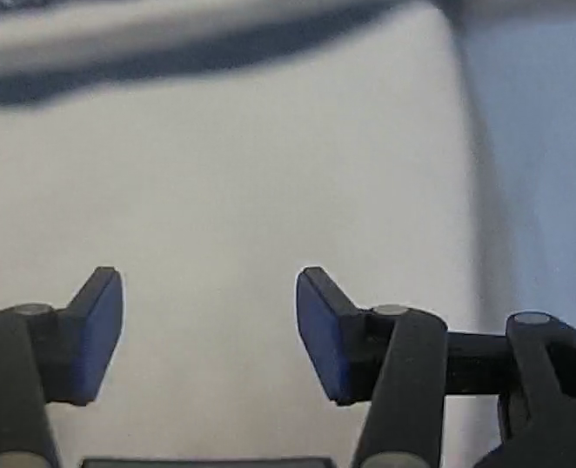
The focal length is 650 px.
Give the depth of the spot at pixel (x=20, y=173) relative to the camera. (in inches) Format: JSON
=> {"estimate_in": 13.0}
what is distance of the spot at pixel (x=318, y=150) to the camera
(in inches) Format: JSON
=> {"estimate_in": 11.4}
Is the spot at pixel (x=287, y=56) farther from the camera than the spot at pixel (x=344, y=357)? Format: JSON
=> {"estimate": true}
